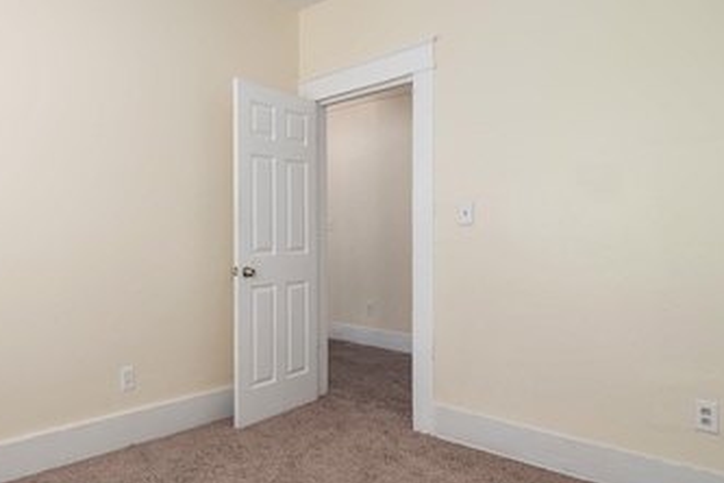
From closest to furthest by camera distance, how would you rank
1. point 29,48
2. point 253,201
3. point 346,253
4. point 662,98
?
point 29,48, point 662,98, point 253,201, point 346,253

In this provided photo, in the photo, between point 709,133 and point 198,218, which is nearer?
point 709,133

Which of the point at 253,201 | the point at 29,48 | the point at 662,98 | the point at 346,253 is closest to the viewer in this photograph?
the point at 29,48

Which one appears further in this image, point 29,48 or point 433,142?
point 433,142

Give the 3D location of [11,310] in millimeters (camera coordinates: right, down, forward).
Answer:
(-1631, 319, 2048)

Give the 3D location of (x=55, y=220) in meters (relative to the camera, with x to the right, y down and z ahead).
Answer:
(-1.52, -0.10, 2.23)

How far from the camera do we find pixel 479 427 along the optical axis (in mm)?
2890

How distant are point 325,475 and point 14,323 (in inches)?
63.7

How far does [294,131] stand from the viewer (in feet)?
10.9

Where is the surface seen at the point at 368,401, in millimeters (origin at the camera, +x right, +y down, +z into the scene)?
(-12, 1089, 3533)

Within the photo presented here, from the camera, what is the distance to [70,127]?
2.29m

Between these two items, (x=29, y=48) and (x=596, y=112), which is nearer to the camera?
(x=29, y=48)

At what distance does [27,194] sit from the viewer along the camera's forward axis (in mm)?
2114

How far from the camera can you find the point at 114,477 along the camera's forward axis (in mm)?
2129

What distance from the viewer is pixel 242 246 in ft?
9.47

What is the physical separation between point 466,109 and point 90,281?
86.8 inches

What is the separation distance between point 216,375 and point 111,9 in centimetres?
216

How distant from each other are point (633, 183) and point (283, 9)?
2.37 metres

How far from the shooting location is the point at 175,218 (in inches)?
110

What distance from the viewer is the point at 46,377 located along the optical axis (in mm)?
2168

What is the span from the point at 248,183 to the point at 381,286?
9.02ft

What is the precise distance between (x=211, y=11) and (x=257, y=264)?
5.14ft

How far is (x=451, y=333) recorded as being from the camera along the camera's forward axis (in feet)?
9.85
